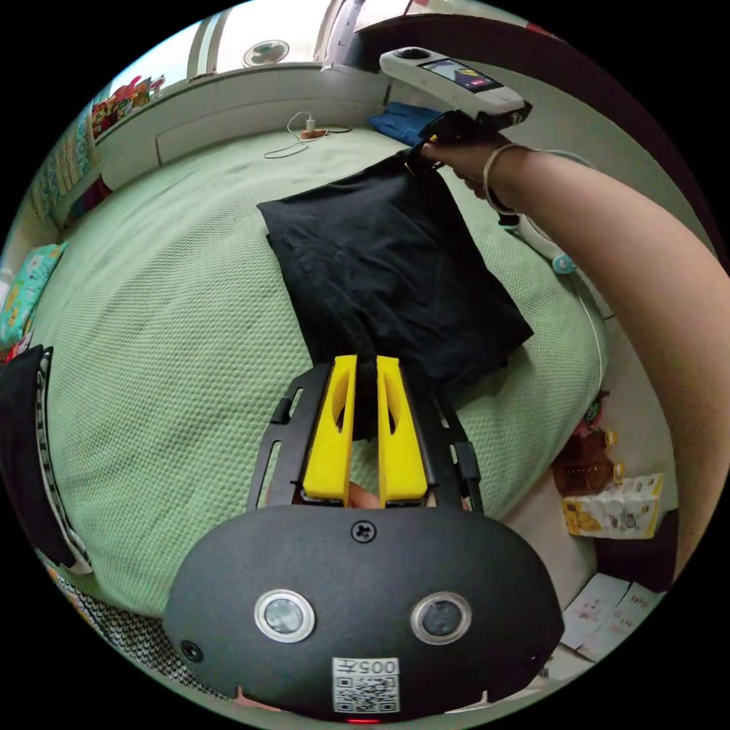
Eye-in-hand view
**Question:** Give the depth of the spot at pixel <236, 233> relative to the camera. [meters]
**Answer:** The z-distance from the camera to the spot at pixel <236, 233> is 0.269 m.

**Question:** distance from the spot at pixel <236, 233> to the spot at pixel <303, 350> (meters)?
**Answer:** Measured point to point, the spot at pixel <236, 233> and the spot at pixel <303, 350> are 0.267 m apart.

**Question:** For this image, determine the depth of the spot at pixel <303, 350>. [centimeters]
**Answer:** The camera sees the spot at pixel <303, 350> at a depth of 20.9 cm.

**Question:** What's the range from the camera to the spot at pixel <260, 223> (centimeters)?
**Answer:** Relative to the camera, the spot at pixel <260, 223> sits at a depth of 28.1 cm.

